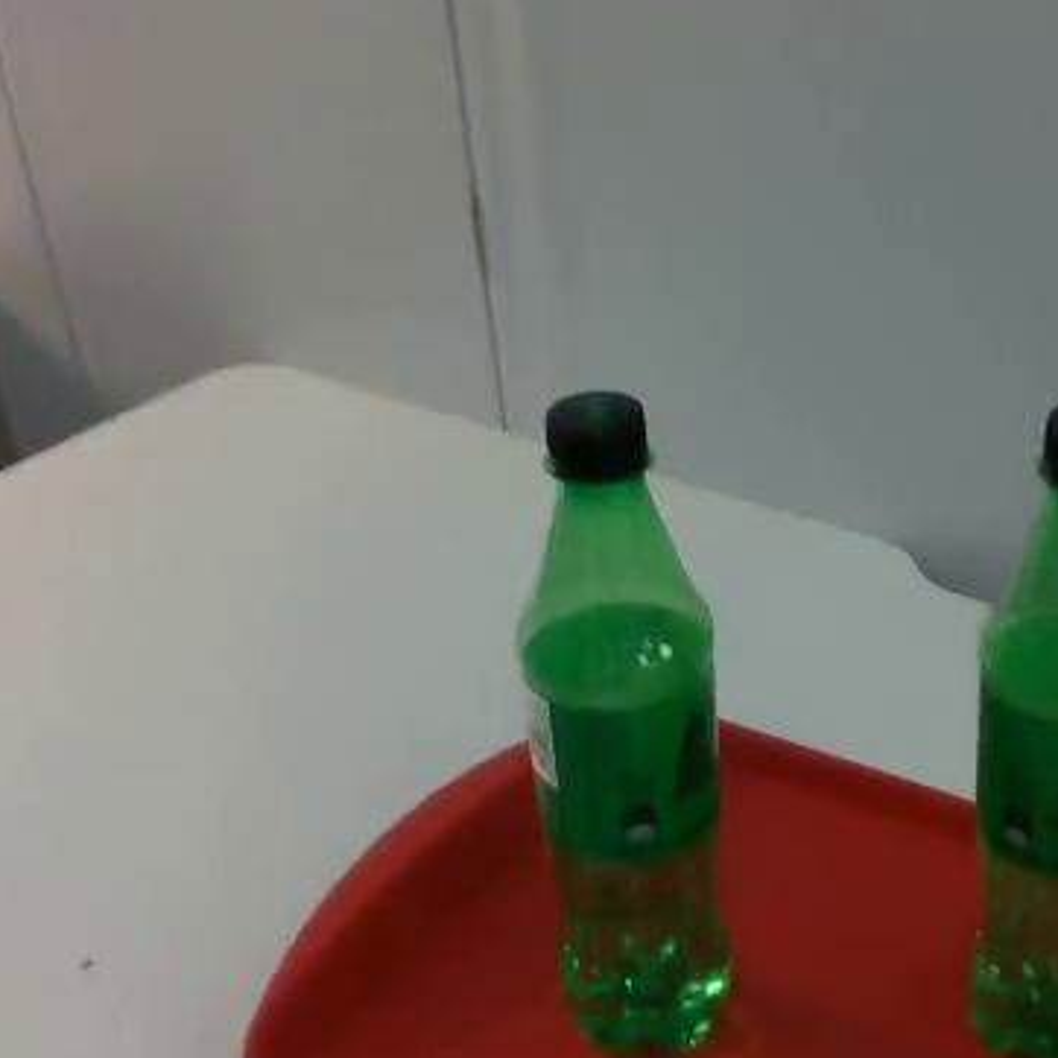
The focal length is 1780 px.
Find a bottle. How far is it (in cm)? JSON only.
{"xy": [618, 623], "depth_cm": 52.8}
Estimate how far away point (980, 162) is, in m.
0.786
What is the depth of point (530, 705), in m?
0.547
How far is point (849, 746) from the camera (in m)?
0.778
